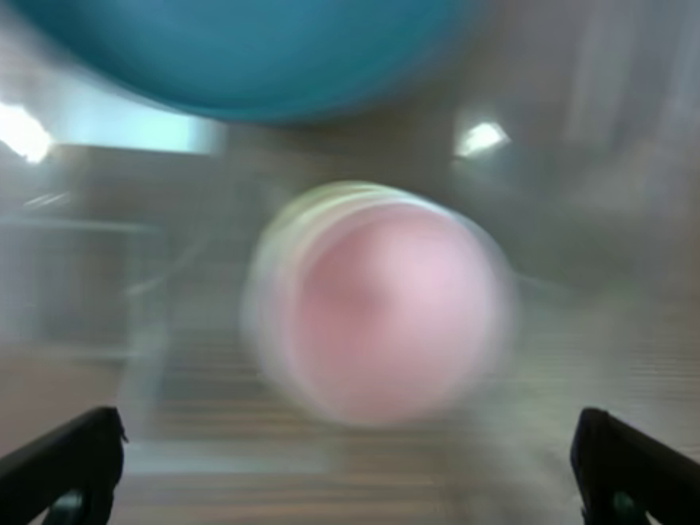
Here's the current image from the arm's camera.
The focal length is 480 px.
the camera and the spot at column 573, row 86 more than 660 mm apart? no
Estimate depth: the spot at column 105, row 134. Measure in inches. About 9.4 in.
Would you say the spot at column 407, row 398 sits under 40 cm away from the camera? yes
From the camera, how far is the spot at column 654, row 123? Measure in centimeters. Depth: 28.2 cm.
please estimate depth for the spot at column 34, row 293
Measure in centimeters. Around 25.5 cm.
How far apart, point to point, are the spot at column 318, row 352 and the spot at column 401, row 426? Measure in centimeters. My estimate is 18.2 cm.
